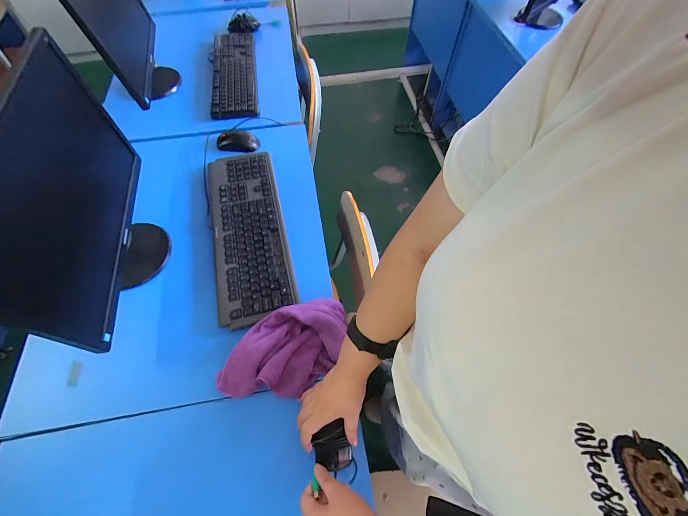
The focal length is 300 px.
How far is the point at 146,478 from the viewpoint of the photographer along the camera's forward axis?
49.8 centimetres

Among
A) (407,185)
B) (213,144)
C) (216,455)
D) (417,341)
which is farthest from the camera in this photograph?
(407,185)

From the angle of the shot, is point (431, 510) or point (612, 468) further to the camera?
point (431, 510)

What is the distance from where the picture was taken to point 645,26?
15.6 centimetres

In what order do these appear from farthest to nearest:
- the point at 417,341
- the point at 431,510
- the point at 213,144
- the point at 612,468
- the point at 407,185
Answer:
the point at 407,185, the point at 213,144, the point at 431,510, the point at 417,341, the point at 612,468

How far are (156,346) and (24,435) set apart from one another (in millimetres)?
232

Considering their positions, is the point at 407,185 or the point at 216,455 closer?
the point at 216,455

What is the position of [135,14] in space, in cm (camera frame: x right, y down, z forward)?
(-63.6, -74.2, 91.0)

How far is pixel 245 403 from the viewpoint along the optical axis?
53.3cm

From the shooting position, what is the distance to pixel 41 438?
0.50 meters

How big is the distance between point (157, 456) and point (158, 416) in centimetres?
6.3

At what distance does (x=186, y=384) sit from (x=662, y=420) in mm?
614

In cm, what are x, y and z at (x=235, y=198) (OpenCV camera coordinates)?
(-26.0, -14.2, 71.4)

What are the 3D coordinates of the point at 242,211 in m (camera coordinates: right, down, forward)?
(-0.237, -0.107, 0.696)

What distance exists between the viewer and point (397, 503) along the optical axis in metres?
0.69

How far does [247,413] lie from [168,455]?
5.65 inches

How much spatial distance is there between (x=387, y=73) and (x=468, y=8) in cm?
90.2

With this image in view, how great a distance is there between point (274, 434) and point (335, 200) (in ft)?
4.58

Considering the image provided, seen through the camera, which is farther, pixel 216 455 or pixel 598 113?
pixel 216 455

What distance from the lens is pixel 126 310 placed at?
615 millimetres

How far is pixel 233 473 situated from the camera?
510 millimetres

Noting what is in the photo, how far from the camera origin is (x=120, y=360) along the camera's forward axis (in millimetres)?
565

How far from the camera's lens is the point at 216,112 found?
875 millimetres
